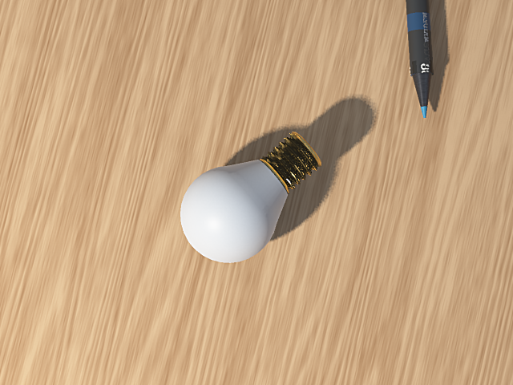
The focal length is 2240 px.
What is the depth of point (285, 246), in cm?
127.0
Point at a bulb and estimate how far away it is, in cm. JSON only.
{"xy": [244, 201], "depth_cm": 122.0}
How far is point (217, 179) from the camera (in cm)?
122.7
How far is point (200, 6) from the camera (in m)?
1.290
